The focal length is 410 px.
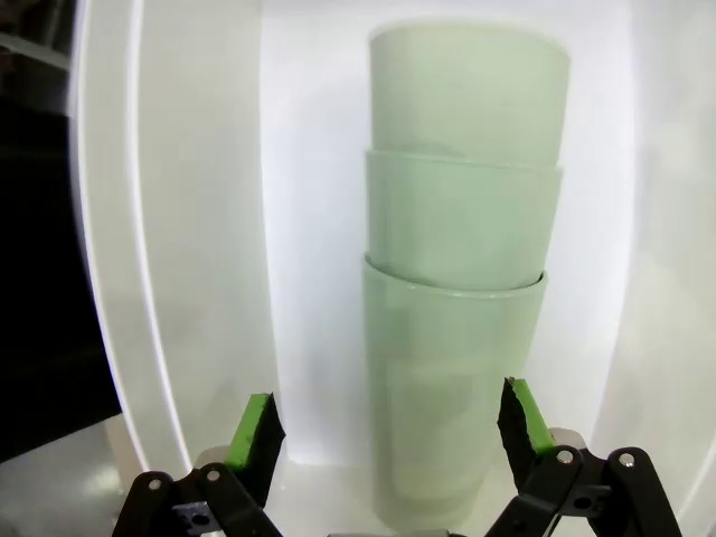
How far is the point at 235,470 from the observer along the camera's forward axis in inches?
3.78

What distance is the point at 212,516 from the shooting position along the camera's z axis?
0.088m

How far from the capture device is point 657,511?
6.3 cm

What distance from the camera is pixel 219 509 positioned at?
8.0 centimetres

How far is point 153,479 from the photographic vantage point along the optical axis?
0.087 m

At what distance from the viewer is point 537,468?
3.40 inches

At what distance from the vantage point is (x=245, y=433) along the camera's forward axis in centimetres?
11.0

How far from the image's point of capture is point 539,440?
0.100m

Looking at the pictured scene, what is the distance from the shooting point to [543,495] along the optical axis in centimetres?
7.7
